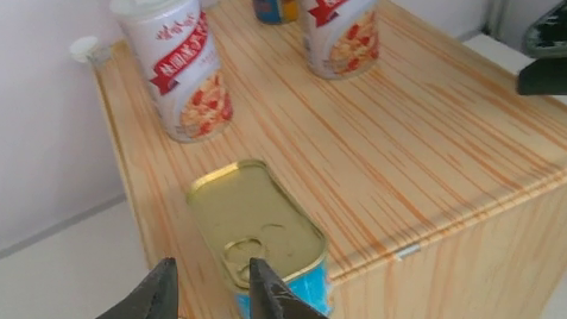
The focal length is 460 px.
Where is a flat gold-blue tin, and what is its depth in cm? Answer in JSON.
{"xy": [263, 226], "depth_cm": 24.6}
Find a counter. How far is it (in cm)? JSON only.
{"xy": [430, 129], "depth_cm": 33.2}
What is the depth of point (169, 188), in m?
0.365
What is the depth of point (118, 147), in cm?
41.5
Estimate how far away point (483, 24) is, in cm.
92.3
